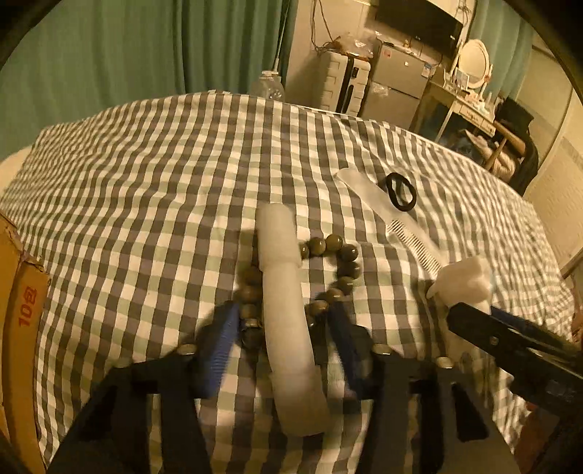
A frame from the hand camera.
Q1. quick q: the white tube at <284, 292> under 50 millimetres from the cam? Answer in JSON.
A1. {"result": false}

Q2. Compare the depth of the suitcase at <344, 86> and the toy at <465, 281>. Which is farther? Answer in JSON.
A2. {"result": "suitcase"}

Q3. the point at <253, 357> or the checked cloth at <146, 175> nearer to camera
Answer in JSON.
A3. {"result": "point at <253, 357>"}

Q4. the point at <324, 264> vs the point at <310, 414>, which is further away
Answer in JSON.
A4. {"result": "point at <324, 264>"}

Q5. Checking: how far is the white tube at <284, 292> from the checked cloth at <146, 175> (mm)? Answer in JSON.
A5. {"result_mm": 155}

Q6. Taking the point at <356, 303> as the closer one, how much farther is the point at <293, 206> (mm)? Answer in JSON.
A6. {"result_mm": 33}

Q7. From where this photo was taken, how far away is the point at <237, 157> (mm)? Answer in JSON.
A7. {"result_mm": 184}

